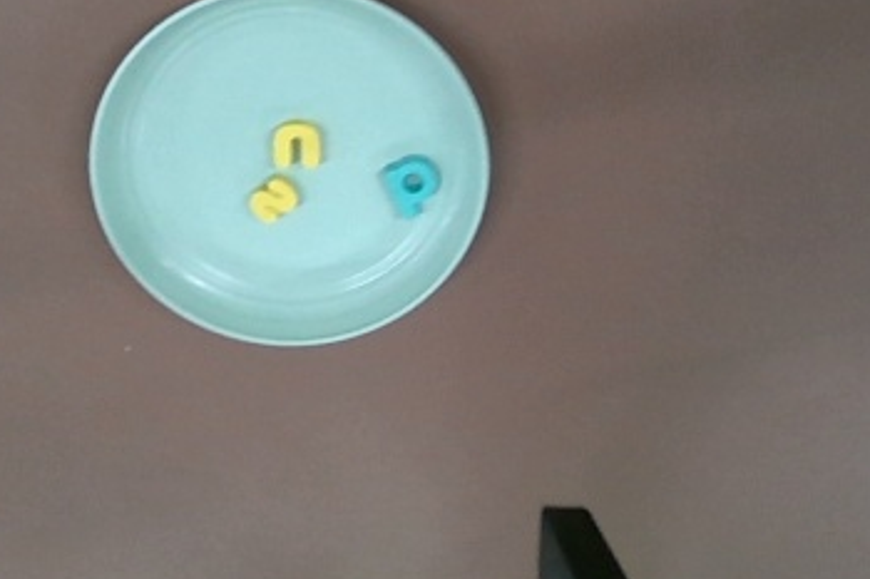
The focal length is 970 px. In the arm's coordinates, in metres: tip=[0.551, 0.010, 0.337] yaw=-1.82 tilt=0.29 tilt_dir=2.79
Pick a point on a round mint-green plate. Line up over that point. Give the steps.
Round mint-green plate: pixel (254, 60)
Going straight down, the gripper lands at: (318, 34)
Offset right in the picture ≈ -0.033 m
Offset up in the picture ≈ -0.013 m
Picture right, in the arm's axes = (cos(yaw), sin(yaw)) = (cos(-1.82), sin(-1.82)) = (-0.247, -0.969)
Picture up, in the arm's axes = (-sin(yaw), cos(yaw)) = (0.969, -0.247)
Move = offset right × picture right + offset up × picture up = -0.033 × (-0.247, -0.969) + (-0.013) × (0.969, -0.247) = (-0.004, 0.035) m
Target = tip + move = (0.551, 0.010) + (-0.004, 0.035) = (0.547, 0.045) m
Length of the move = √((-0.004)² + 0.035²) = 0.035 m
Lined up before moving (within 0.02 m)? 0.035 ≥ 0.02, so no
